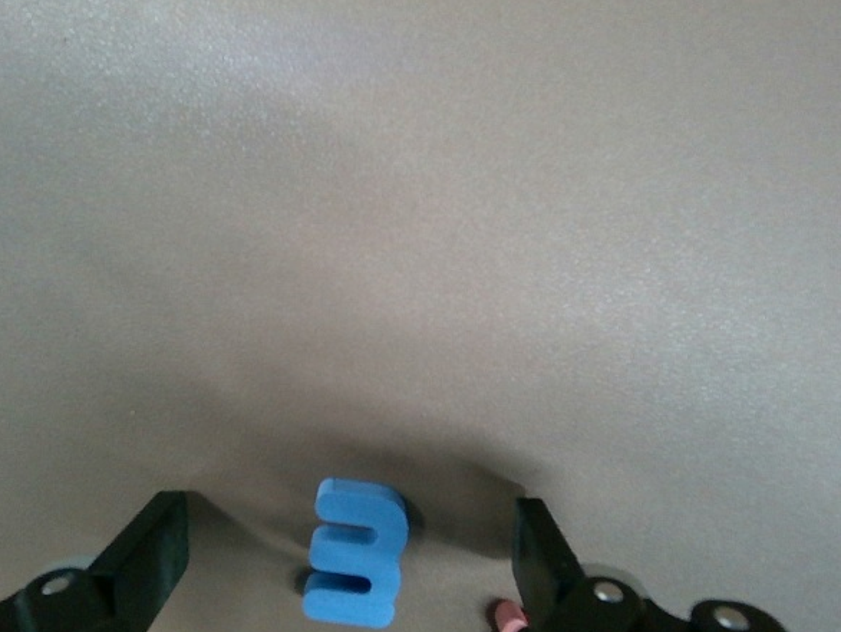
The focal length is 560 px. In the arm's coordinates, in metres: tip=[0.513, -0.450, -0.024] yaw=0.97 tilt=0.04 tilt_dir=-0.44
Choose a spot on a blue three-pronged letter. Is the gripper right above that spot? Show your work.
Blue three-pronged letter: at (355, 556)
Going straight down, the gripper lands at: (351, 524)
Gap right in the image ~ 0.003 m
Gap up in the image ~ 0.004 m
Image right, in the arm's axes = (cos(yaw), sin(yaw)) = (cos(0.97), sin(0.97)) = (0.565, 0.825)
Image up, in the arm's axes = (-sin(yaw), cos(yaw)) = (-0.825, 0.565)
Move = gap right * image right + gap up * image up = 0.003 * (0.565, 0.825) + 0.004 * (-0.825, 0.565) = (-0.002, 0.005) m
Goal = tip + move = (0.513, -0.450) + (-0.002, 0.005) = (0.511, -0.445) m
Length of the move = sqrt((-0.002)**2 + 0.005**2) = 0.005 m
Lined up (within 0.02 m)? 0.005 < 0.02, so yes
